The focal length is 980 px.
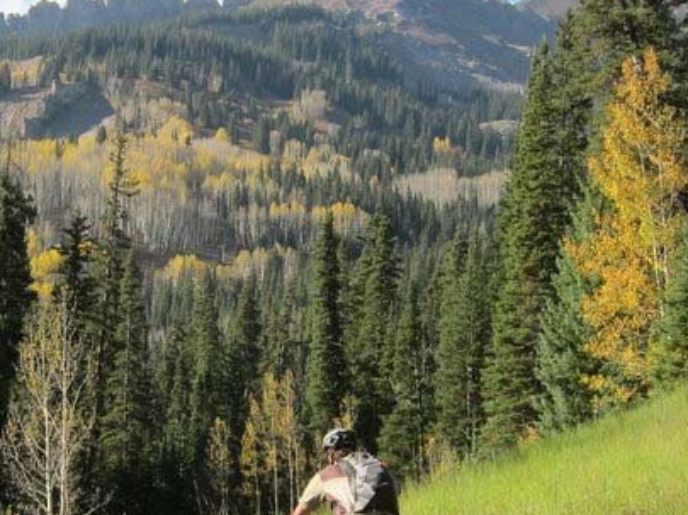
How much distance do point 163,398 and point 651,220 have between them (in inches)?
2161

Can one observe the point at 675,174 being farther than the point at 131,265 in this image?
No

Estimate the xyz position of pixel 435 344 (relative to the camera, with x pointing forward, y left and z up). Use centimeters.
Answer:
(7858, -698, -698)

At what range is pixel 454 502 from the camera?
632 inches

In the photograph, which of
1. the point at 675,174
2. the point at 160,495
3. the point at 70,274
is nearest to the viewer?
the point at 675,174

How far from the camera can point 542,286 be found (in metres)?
42.5

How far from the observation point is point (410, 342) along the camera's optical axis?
67.1 m

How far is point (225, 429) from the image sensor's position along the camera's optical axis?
6511cm

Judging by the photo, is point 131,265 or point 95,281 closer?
point 95,281

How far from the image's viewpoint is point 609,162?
27024 millimetres

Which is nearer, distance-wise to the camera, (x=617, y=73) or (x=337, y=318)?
(x=617, y=73)

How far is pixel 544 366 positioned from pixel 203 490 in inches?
1398

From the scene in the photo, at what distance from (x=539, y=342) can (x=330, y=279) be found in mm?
23642

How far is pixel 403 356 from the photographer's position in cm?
6847

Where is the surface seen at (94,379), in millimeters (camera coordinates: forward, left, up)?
(42752, 11218, -5507)

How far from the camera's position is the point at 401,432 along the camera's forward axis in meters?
63.2

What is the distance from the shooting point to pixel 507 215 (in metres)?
48.2

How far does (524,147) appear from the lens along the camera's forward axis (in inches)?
1786

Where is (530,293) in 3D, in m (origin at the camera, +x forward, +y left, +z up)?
(42.73, -7.71, -1.61)

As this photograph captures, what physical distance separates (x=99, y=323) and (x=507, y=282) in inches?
743

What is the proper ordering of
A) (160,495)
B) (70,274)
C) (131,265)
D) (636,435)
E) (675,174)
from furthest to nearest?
(131,265)
(160,495)
(70,274)
(675,174)
(636,435)

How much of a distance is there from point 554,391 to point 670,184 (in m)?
10.5

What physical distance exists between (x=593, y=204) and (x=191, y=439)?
4675 centimetres
